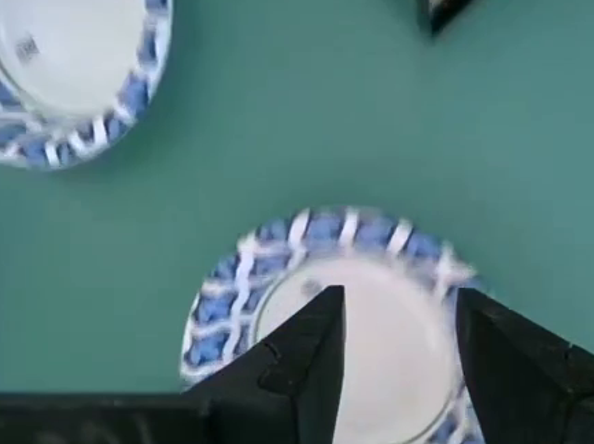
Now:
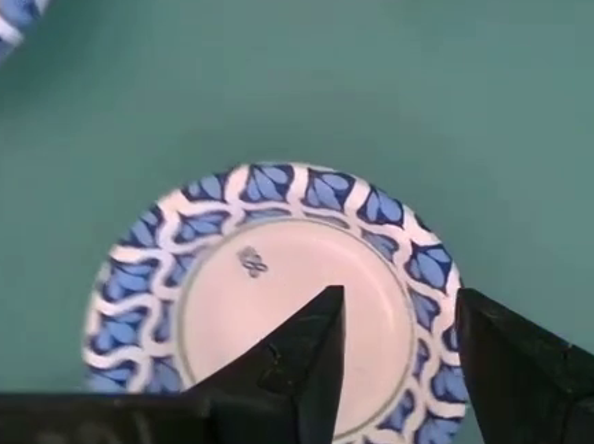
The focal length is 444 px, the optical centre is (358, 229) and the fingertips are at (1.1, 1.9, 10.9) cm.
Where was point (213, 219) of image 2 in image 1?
[279, 258]
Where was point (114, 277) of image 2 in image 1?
[203, 306]
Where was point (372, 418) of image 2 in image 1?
[421, 434]
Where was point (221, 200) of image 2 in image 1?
[286, 242]
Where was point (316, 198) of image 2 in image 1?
[364, 238]
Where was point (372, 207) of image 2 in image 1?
[412, 246]
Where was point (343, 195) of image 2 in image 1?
[387, 236]
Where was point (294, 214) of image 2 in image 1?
[346, 253]
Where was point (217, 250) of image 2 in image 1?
[283, 283]
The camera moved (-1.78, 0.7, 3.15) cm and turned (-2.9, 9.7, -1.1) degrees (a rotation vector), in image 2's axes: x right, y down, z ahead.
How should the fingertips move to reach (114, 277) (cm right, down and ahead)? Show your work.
Same point in image 1: (203, 306)
Lens distortion: small
Without the rotation = (203, 306) rotated by (2.9, -9.7, 1.1) degrees = (113, 284)
Shift in y = 284 - 277 = 7 px, too small to triangulate
Depth by eye ≈ 20.3 cm
Right of the camera = (x - centre x) × depth / focal length = (114 - 358) × 20.3 / 444 = -11.2 cm
Down from the camera = (y - centre y) × depth / focal length = (277 - 229) × 20.3 / 444 = 2.2 cm
From the fingertips = (right, down, depth) - fingertips = (-11.2, 2.2, 20.3) - (1.1, 1.9, 10.9) = (-12.3, 0.3, 9.4) cm
Between the fingers? no
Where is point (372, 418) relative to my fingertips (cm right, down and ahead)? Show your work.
Same point in image 1: (421, 434)
Lens distortion: small
Without the rotation = (421, 434) rotated by (2.9, -9.7, 1.1) degrees = (341, 406)
Shift in x = 341 - 372 = -31 px
Pixels from centre = 341 - 358 = -17 px
Depth = (focal length × move right - pixels from centre × move ahead) / shift = (444 × (-1.78) - (-17) × 3.15) / (-31) = (-790.32 - (-53.55)) / (-31) = -736.77 / (-31) = 23.8 cm
Right of the camera = (x - centre x) × depth / focal length = (372 - 358) × 23.8 / 444 = 0.8 cm
Down from the camera = (y - centre y) × depth / focal length = (418 - 229) × 23.8 / 444 = 10.1 cm
From the fingertips = (right, down, depth) - fingertips = (0.8, 10.1, 23.8) - (1.1, 1.9, 10.9) = (-0.3, 8.2, 12.9) cm
Between the fingers? no
